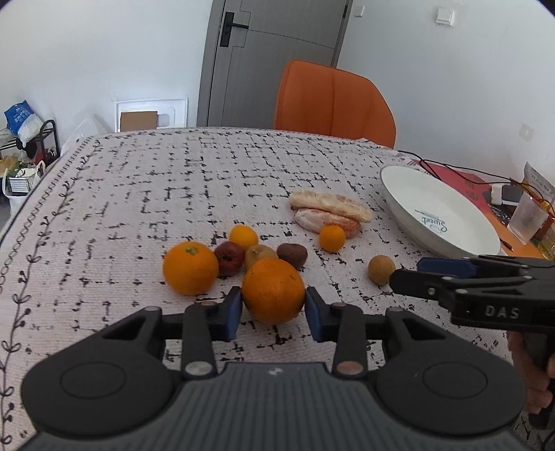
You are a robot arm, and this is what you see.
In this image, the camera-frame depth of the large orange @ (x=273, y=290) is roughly 5.1 in.
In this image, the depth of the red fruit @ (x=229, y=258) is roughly 7.4 in.
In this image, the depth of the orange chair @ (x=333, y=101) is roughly 30.1 in.
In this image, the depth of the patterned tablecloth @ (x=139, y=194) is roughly 9.7 in.
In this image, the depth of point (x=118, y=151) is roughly 12.5 in.
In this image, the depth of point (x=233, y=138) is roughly 16.2 in.
